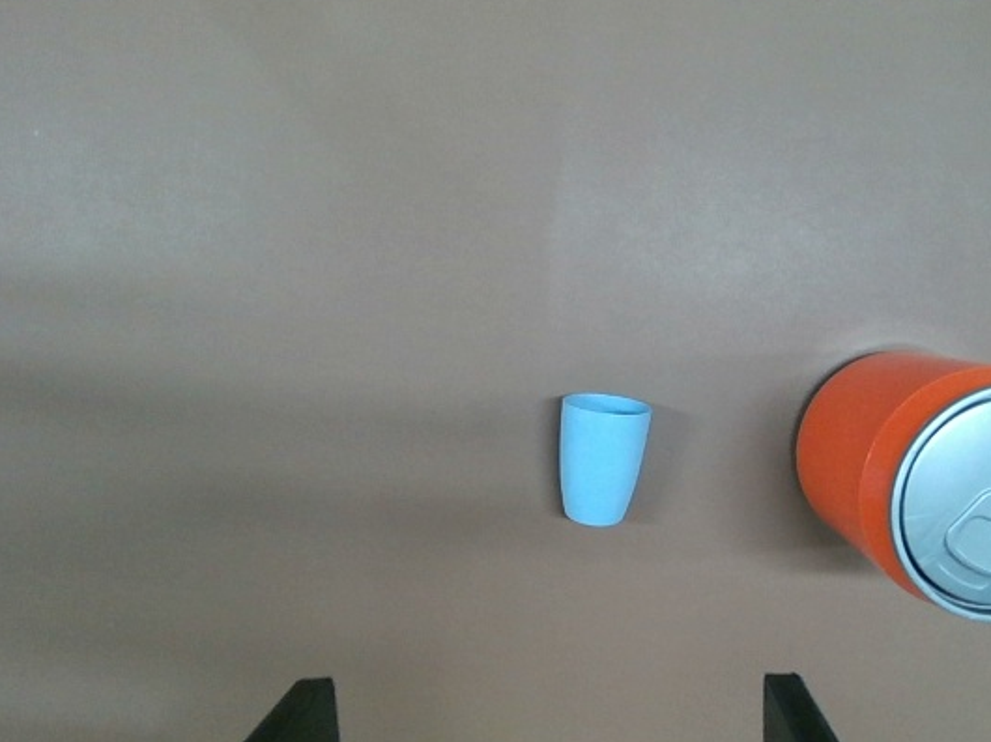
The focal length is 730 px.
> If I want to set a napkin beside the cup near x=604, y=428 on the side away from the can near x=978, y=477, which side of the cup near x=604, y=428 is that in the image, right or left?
left
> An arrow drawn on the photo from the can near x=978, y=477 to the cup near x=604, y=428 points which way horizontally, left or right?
left
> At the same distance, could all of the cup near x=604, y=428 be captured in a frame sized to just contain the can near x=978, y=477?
yes
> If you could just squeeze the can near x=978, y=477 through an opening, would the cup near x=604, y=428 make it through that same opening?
yes
